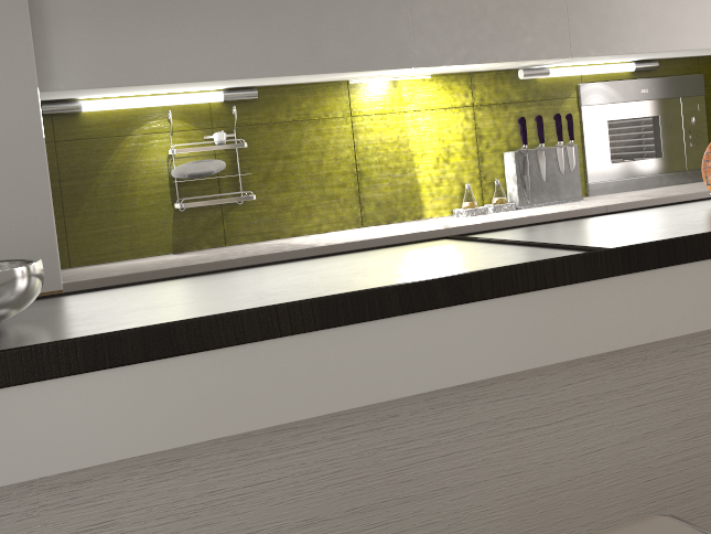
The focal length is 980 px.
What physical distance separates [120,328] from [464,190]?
238cm

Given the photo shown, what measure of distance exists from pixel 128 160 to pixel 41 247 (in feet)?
2.04

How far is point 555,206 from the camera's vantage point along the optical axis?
366 centimetres

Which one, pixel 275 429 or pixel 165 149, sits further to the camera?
pixel 165 149

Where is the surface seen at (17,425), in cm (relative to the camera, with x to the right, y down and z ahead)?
(-49, 23, 146)

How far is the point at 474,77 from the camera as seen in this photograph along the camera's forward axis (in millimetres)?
3765

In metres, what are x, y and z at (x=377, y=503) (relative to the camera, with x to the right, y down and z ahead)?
(0.04, 0.46, 1.93)

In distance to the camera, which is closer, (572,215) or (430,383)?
(430,383)

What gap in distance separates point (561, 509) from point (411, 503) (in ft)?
1.18

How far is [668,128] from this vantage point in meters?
4.13

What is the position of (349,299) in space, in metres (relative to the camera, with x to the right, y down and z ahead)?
(-0.01, 0.05, 1.65)

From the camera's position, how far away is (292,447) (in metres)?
1.85

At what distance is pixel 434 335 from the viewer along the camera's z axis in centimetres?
172

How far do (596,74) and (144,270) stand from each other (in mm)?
2114

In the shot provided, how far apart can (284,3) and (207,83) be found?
0.36 meters

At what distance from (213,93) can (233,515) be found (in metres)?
1.87

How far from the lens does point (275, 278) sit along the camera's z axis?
200cm

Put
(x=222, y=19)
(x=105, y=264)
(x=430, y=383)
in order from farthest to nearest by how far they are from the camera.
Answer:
(x=105, y=264), (x=222, y=19), (x=430, y=383)

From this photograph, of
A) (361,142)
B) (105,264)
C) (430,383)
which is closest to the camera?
(430,383)

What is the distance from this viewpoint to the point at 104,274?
115 inches

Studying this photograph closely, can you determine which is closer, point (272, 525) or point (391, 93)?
point (272, 525)

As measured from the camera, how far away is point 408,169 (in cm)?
368

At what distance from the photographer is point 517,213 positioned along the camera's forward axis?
3.54 m
